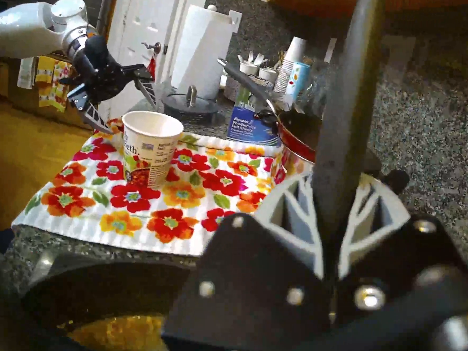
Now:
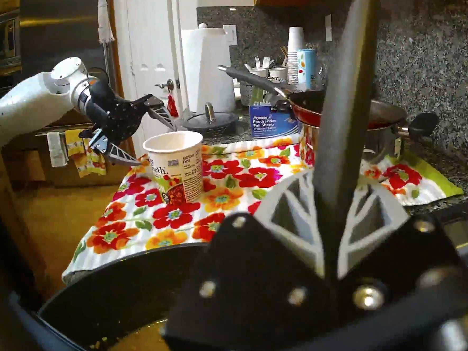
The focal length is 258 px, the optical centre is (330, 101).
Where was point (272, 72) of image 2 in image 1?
[262, 72]
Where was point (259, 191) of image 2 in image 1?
[221, 196]
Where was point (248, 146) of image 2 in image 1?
[220, 144]
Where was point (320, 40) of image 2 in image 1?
[318, 58]
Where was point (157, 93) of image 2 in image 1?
[142, 53]
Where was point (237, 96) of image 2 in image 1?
[222, 85]
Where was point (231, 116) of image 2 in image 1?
[210, 105]
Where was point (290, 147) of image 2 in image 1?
[261, 159]
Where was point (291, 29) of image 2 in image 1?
[295, 39]
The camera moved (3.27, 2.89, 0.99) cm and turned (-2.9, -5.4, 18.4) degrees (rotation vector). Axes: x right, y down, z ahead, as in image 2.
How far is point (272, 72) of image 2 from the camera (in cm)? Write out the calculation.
Match in image 1: (262, 72)
Lens distortion: small
With the camera's turn undone = (262, 72) rotated by (2.9, 5.4, -18.4) degrees = (279, 78)
Disparity in x = 279 - 272 = 7 px, too small to triangulate
Depth ~ 131.4 cm
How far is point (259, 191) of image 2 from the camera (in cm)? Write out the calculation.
Match in image 1: (221, 196)
Lens distortion: small
With the camera's turn undone = (221, 196) rotated by (2.9, 5.4, -18.4) degrees = (281, 203)
Disparity in x = 281 - 259 = 22 px
Pixels from centre = 281 - 330 = -49 px
Depth = (focal length * move right - pixels from centre * move ahead) / disparity = (258 * 3.27 - (-49) * 0.99) / 22 = (843.66 - (-48.51)) / 22 = 892.17 / 22 = 40.6 cm
